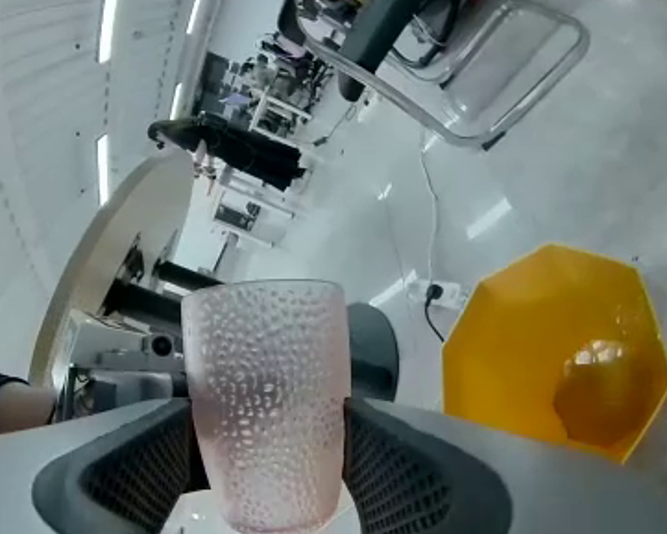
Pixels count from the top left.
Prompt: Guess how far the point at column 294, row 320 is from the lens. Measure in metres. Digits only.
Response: 0.09

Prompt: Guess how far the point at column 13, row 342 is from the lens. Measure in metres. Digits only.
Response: 2.23

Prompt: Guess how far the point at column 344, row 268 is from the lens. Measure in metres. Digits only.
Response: 1.32

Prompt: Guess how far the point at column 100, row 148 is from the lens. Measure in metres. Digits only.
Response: 2.67

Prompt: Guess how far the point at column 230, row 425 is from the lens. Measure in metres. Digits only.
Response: 0.08

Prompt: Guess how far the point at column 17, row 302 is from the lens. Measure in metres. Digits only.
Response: 2.20

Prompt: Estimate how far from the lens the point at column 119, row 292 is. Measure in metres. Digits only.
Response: 0.46

